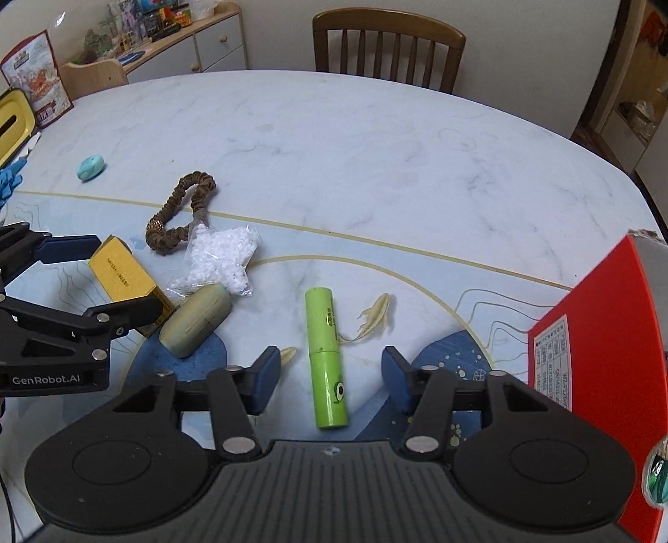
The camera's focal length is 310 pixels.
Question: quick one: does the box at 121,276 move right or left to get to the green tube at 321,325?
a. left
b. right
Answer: b

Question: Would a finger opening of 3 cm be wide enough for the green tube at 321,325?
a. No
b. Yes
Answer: b

